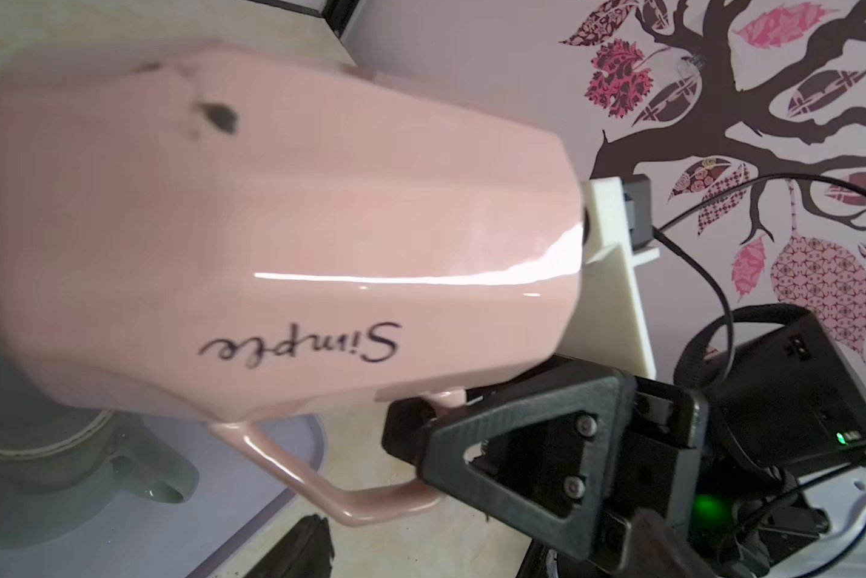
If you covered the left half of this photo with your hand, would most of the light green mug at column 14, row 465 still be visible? no
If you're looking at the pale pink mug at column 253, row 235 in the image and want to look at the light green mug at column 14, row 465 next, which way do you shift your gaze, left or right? left
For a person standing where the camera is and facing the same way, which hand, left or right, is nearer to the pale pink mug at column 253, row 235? left
